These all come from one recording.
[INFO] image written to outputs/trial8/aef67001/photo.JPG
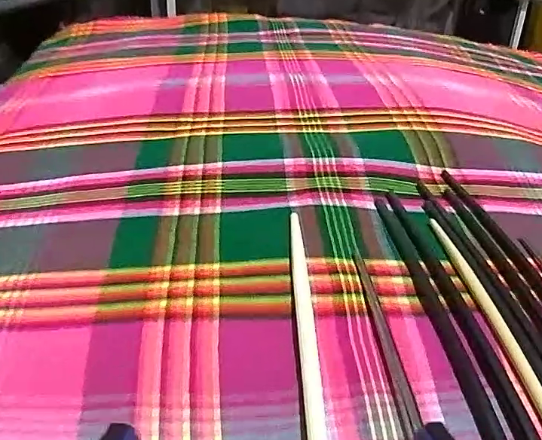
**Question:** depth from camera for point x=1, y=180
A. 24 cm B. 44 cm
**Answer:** A

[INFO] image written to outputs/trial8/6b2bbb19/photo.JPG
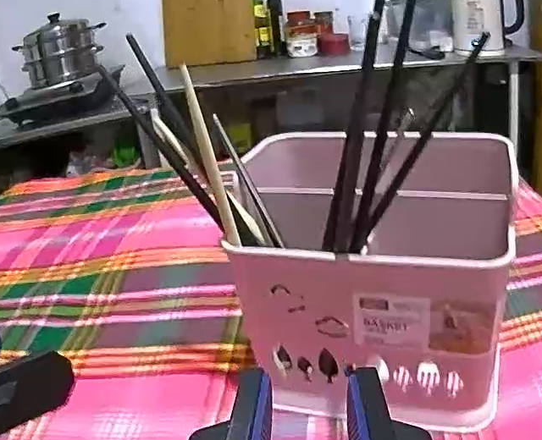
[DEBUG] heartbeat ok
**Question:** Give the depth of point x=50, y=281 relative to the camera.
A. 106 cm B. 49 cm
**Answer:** B

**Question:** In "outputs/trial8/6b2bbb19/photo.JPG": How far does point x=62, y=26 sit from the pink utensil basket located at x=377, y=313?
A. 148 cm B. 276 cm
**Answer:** A

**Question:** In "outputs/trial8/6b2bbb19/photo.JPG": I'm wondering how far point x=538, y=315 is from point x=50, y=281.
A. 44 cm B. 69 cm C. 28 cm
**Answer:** A

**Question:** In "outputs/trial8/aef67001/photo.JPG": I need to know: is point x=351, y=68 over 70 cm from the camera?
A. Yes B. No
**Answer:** B

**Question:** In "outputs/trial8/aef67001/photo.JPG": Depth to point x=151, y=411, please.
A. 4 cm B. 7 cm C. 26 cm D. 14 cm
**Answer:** D

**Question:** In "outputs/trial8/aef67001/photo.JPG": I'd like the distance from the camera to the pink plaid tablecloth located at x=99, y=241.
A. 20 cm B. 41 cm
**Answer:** A

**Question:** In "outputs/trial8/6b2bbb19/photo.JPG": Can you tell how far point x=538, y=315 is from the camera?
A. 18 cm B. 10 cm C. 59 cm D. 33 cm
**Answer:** D

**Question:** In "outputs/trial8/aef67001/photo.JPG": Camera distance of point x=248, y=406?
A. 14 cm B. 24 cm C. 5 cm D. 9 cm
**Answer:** A

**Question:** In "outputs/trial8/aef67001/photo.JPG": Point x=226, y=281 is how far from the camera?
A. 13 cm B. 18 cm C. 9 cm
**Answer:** B

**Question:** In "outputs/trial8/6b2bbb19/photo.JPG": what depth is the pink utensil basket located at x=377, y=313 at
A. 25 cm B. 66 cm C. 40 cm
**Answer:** A

